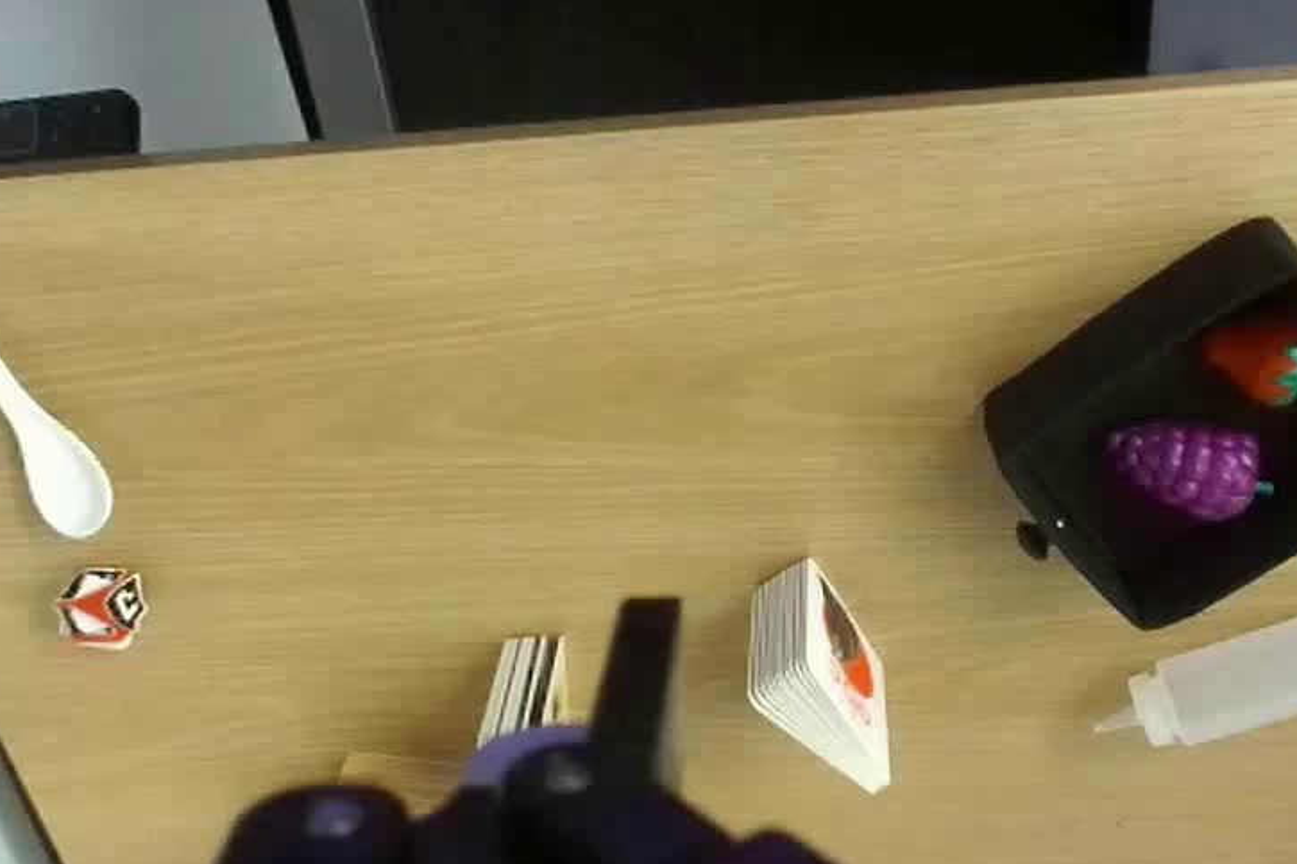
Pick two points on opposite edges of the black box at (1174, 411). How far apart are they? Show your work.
Actual span ≈ 15.8 cm
Opposite edges: (1106, 309), (1276, 564)
Span in pixels = √((1276 - 1106)² + (564 - 309)²) = 306 px
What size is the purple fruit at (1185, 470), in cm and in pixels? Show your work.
Actual span ≈ 7.2 cm
Opposite edges: (1112, 461), (1256, 479)
Span in pixels = √((1256 - 1112)² + (479 - 461)²) = 145 px
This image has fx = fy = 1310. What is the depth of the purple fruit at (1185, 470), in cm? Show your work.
Depth = focal length × actual span / span in pixels = 1310 × 7.2 / 145 = 65.0 cm
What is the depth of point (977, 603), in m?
0.76
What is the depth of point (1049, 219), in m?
0.64
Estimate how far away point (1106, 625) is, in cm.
76.7
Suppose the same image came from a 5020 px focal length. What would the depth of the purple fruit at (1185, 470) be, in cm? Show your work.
Depth = focal length × actual span / span in pixels = 5020 × 7.2 / 145 = 249.3 cm
